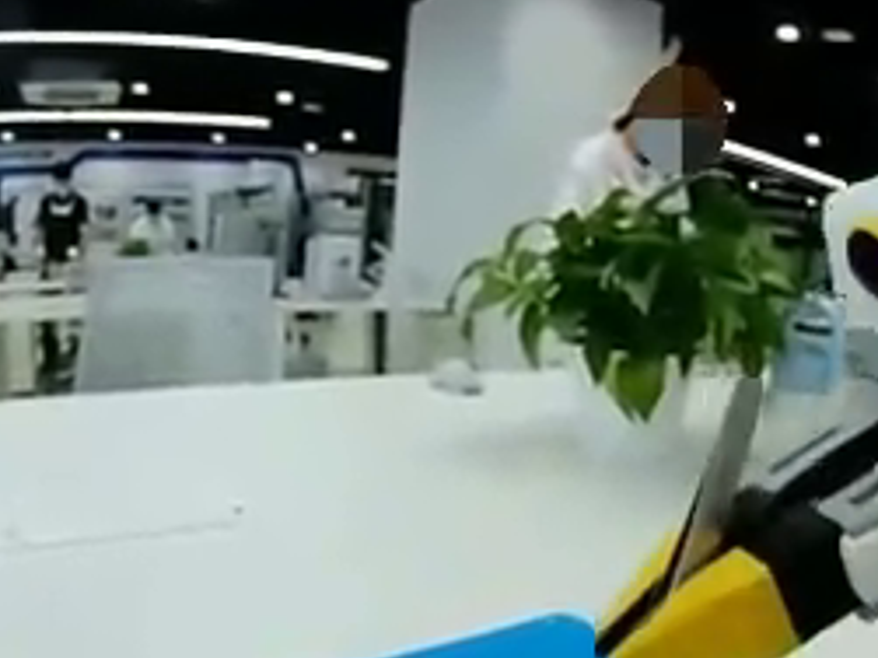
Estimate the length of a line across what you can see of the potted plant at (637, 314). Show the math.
Physical span ≈ 21.6 cm
Edges: (594, 209), (669, 390)
Apparent span = √((669 − 594)² + (390 − 209)²) = 196 px
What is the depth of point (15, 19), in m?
3.531
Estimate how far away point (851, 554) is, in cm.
16.2
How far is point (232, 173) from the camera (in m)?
4.811
